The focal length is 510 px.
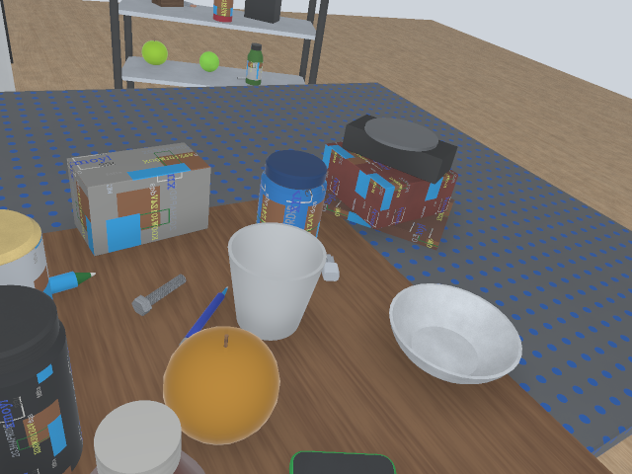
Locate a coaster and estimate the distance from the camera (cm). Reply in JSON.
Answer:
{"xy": [401, 134], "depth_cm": 63.4}

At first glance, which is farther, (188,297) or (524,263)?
(524,263)

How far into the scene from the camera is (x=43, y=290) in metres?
0.356

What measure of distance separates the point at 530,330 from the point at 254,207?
0.348 m

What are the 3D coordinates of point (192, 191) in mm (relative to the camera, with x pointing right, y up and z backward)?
(-133, 49, -546)

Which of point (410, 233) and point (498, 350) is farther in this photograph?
point (410, 233)

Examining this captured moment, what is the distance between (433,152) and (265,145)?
295 mm

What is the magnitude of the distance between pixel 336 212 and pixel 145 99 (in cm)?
44.7

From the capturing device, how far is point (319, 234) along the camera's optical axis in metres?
0.616

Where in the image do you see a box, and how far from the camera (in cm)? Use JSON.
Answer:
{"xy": [138, 196], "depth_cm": 51.0}

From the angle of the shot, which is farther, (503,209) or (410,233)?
(503,209)

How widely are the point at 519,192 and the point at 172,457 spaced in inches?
29.42

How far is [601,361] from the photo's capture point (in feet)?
1.661

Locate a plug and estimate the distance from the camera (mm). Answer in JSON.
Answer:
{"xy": [330, 270], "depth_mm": 540}

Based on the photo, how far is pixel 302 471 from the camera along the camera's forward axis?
35.1cm

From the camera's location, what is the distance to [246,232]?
46.0 cm

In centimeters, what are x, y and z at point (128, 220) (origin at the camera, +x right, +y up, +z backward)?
(-19.0, 1.7, -51.8)

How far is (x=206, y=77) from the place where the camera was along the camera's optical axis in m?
1.463

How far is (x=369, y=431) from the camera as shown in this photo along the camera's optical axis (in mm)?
396

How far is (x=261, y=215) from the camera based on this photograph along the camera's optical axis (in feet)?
1.790
